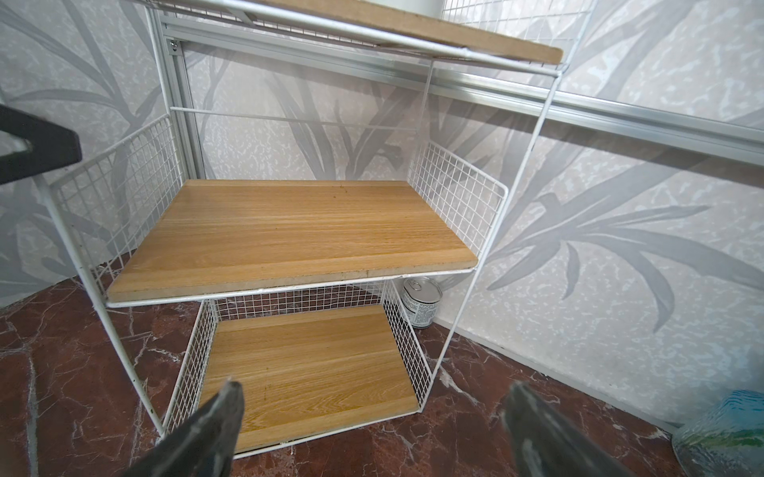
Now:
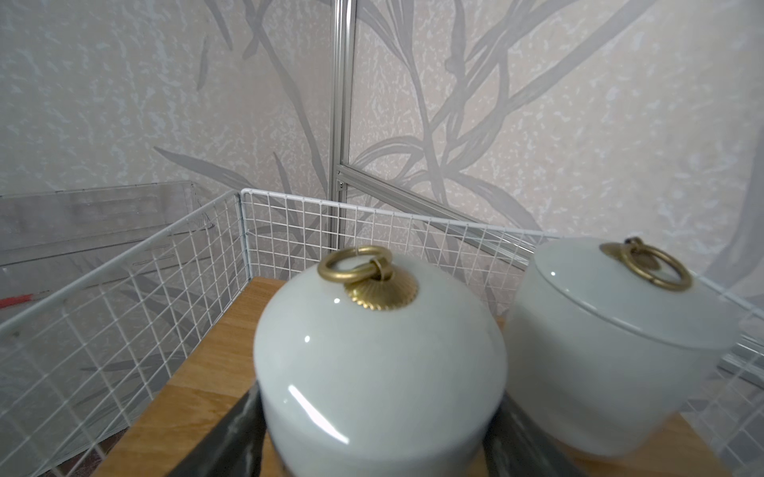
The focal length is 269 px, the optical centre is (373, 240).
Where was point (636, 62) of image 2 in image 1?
out of view
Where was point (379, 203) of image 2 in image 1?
[224, 63]
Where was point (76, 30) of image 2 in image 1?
out of view
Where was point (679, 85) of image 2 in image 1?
out of view
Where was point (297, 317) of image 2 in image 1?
moved
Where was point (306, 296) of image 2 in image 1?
moved
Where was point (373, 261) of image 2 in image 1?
moved
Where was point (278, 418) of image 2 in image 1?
moved
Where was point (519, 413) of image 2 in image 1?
on the gripper
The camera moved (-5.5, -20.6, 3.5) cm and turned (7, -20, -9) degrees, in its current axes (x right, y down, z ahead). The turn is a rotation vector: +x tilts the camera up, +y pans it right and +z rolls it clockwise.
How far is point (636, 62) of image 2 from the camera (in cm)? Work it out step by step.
Same point in image 1: out of view, so can't triangulate
Estimated depth: about 27.4 cm
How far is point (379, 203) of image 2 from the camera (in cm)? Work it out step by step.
Same point in image 1: (224, 63)
Lens distortion: small, but non-square pixels can throw off triangulation
Estimated depth: about 59.1 cm
